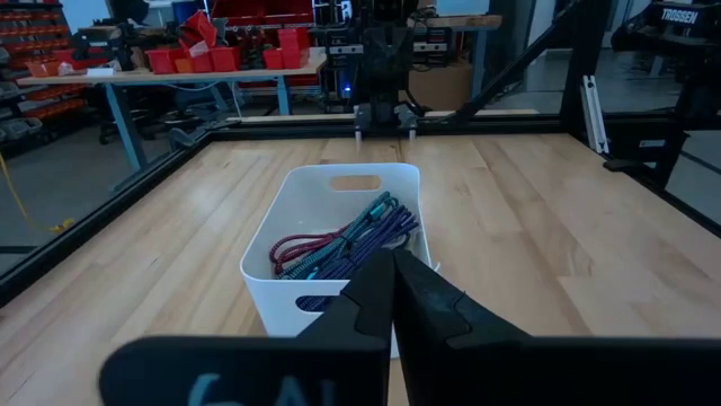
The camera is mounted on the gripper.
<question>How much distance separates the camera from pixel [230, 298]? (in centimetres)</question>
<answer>34.2cm.</answer>
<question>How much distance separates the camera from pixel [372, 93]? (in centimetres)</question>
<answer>71.4cm.</answer>
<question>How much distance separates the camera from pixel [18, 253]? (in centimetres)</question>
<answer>201.7cm.</answer>
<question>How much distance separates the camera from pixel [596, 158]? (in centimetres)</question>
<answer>61.3cm.</answer>
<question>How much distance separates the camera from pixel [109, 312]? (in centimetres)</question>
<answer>32.9cm.</answer>
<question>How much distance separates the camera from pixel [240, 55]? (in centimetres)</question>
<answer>215.5cm.</answer>
